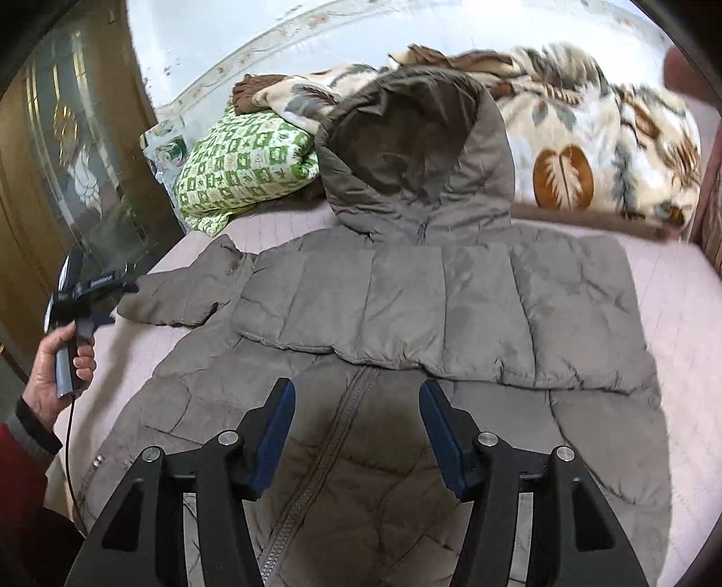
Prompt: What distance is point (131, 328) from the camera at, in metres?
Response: 0.424

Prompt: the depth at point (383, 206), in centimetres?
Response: 39.0

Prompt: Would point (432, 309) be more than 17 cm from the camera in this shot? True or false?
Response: true

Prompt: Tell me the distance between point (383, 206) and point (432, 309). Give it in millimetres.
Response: 228

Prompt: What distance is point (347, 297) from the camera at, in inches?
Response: 9.8

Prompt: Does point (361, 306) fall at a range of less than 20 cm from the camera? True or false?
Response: false

